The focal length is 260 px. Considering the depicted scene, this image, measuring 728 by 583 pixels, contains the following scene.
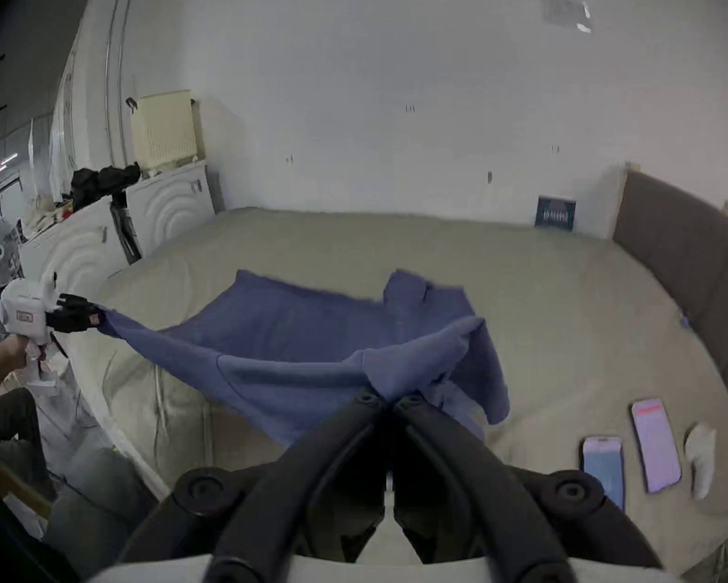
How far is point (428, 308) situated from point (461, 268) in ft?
0.727

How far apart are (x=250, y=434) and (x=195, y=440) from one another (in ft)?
0.320

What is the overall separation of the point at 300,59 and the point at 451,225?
1069 mm

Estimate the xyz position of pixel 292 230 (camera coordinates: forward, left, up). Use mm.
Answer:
(1025, 291, 241)

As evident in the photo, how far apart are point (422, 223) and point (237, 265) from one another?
69.9 cm

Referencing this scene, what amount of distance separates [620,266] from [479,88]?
0.833 m

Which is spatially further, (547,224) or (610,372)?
(547,224)

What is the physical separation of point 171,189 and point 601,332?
1.841m

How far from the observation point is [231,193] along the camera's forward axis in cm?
150.2

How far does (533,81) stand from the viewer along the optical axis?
2.095 ft

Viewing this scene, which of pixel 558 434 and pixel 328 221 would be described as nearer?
pixel 558 434

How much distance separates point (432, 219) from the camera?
1.026 metres

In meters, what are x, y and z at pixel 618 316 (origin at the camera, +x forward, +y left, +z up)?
(0.396, -0.557, -0.071)

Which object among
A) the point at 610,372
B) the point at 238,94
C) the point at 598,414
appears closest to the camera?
the point at 598,414

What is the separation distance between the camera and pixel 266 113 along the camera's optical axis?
1119mm

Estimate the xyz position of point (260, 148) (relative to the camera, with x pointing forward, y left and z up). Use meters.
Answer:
(1.246, 0.593, 0.770)

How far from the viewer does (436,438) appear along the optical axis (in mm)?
70

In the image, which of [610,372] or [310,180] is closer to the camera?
[610,372]

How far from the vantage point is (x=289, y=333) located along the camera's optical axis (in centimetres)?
50.9

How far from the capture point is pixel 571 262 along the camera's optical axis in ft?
2.041

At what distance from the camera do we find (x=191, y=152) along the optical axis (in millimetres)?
1298

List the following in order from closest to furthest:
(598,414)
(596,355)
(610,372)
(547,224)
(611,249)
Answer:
(598,414)
(610,372)
(596,355)
(611,249)
(547,224)

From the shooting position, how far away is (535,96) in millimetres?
671
